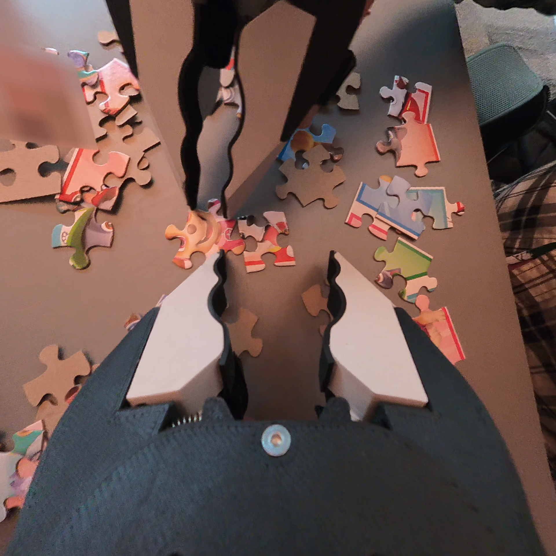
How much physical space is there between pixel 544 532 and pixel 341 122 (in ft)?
1.028

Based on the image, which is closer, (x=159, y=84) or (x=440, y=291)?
(x=159, y=84)

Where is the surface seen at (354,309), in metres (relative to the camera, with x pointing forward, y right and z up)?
(0.089, 0.029, -0.012)

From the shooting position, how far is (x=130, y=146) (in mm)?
157

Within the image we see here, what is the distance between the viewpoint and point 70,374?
13.2 cm

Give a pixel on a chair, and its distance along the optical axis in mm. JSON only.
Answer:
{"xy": [505, 81], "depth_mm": 330}

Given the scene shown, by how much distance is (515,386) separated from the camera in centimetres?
16.5

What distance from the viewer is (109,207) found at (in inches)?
5.79

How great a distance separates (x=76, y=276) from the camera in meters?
0.142

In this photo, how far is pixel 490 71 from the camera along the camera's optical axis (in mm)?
328

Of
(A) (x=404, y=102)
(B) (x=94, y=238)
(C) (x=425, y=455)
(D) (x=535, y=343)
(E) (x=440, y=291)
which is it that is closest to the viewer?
(C) (x=425, y=455)

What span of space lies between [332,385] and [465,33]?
1942mm

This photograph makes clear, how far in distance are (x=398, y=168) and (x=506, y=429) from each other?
20.0 centimetres

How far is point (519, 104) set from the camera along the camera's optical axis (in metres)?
0.324

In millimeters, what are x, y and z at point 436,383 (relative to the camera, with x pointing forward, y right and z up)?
(64, 44, -29)

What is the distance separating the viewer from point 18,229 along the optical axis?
0.468ft

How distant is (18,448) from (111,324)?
0.074 m

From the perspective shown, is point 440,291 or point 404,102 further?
point 404,102
